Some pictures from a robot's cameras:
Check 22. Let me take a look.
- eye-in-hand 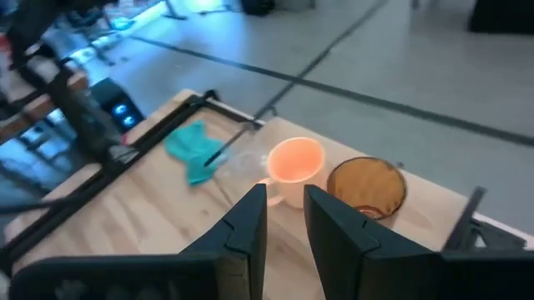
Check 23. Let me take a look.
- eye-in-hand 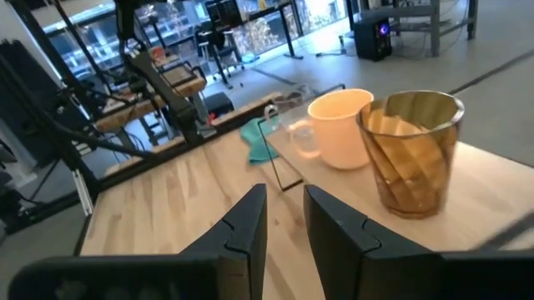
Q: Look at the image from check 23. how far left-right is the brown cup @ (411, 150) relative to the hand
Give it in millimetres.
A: Best guess: 117 mm to the right.
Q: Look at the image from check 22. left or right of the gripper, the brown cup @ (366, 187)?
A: Right, as far as I can tell.
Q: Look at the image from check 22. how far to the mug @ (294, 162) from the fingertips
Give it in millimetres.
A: About 325 mm.
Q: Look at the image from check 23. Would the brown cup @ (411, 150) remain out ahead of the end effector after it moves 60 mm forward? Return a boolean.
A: true
